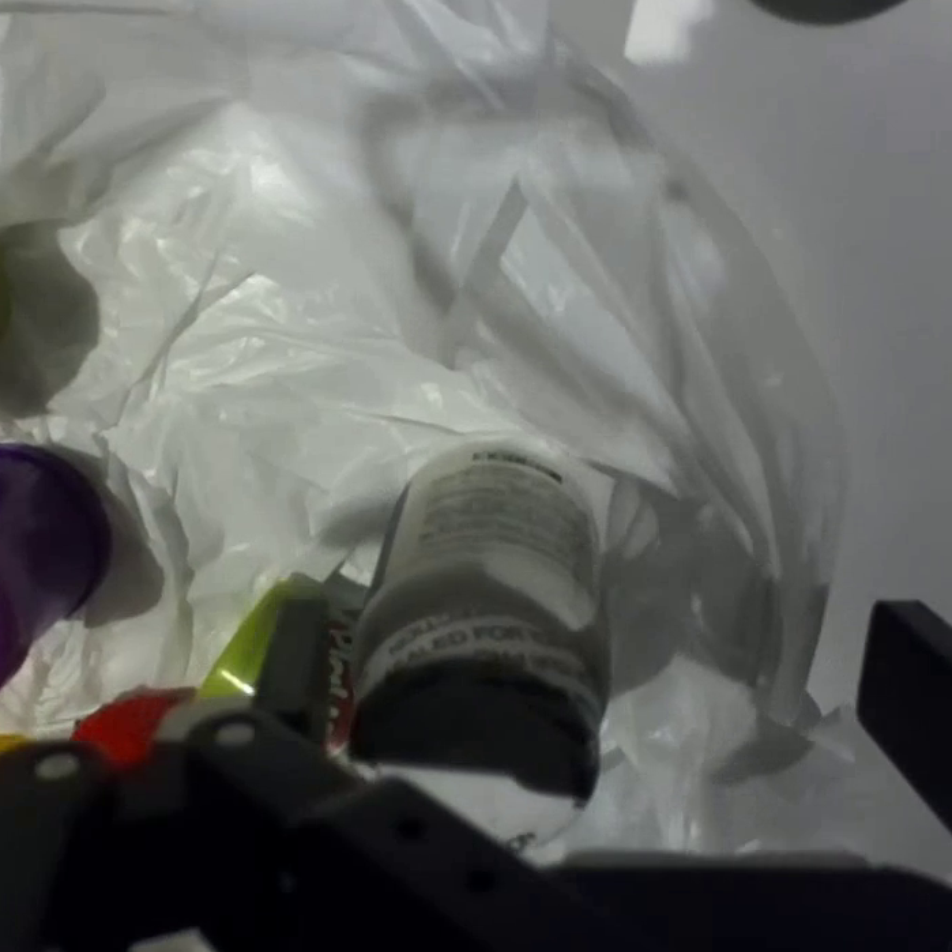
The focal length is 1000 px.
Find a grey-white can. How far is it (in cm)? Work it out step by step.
Pixel: (488, 559)
Edges: (356, 639), (605, 646)
Apparent size = sqrt((605 - 356)^2 + (646 - 639)^2) = 249 px
Physical size ≈ 4.1 cm
Depth = focal length * physical size / apparent size = 1000 * 4.1 / 249 = 16.5 cm
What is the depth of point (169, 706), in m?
0.247
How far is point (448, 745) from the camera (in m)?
0.150
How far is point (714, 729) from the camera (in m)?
0.206
